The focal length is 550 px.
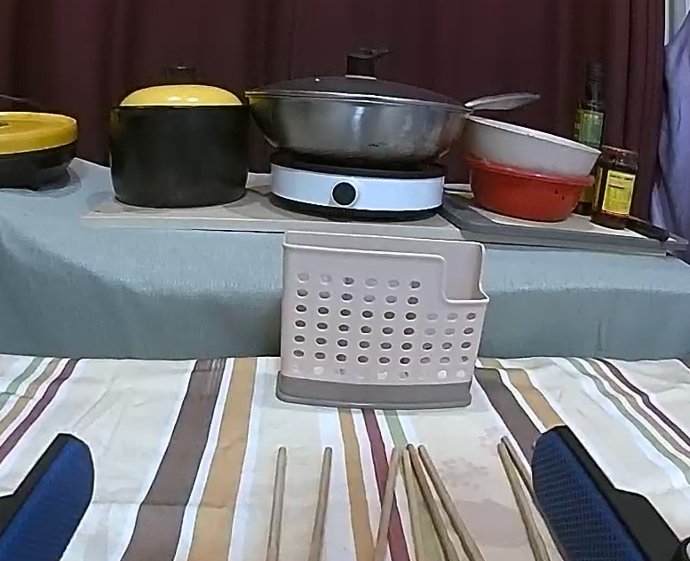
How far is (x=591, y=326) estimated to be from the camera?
677mm

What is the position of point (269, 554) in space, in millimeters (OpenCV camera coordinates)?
(-44, 167, 300)

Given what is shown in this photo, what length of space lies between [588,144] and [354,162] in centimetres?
44.0

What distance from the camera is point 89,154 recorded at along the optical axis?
1.053 metres

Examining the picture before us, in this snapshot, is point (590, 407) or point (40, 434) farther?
point (590, 407)

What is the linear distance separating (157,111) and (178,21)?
471mm

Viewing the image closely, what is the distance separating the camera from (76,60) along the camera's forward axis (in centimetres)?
98.2

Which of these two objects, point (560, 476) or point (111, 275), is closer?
point (560, 476)

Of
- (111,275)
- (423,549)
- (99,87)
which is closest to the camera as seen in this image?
(423,549)

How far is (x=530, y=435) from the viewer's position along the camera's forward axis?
0.457 m

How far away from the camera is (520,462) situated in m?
0.412

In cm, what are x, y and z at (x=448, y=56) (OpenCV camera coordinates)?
(22.5, -47.8, 108.2)

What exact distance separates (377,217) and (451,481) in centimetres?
41.9

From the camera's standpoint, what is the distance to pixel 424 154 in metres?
0.697

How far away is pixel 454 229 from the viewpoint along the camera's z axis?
2.403 ft

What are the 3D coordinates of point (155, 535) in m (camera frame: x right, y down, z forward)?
(-0.117, 0.161, 0.301)

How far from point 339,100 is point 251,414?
388 millimetres

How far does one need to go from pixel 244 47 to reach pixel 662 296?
0.921m

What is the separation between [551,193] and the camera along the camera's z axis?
75.6 cm

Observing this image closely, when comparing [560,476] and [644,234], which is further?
[644,234]

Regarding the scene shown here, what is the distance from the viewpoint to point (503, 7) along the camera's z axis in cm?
105.1

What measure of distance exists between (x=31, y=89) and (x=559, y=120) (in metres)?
1.187

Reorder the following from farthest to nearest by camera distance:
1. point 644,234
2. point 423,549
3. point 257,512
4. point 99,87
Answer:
1. point 99,87
2. point 644,234
3. point 257,512
4. point 423,549
